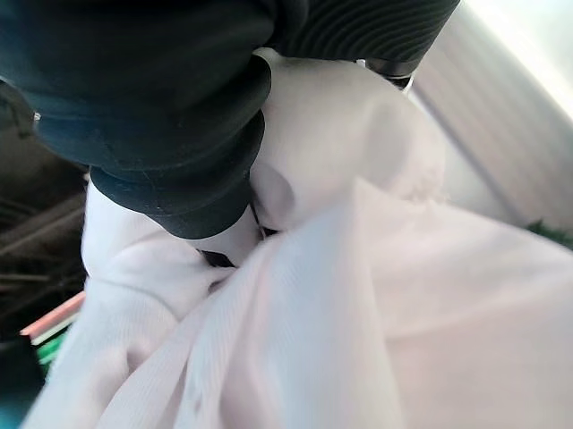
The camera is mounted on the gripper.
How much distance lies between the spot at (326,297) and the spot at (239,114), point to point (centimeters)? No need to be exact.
about 6 cm
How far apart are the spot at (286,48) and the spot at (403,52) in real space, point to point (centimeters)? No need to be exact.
about 3 cm
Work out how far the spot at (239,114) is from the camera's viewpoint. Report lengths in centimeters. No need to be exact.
about 7 cm
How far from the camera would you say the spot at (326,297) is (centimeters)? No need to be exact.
about 9 cm
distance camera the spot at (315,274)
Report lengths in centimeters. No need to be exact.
about 8 cm
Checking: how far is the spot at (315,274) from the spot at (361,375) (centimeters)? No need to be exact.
about 4 cm
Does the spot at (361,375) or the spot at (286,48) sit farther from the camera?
the spot at (361,375)
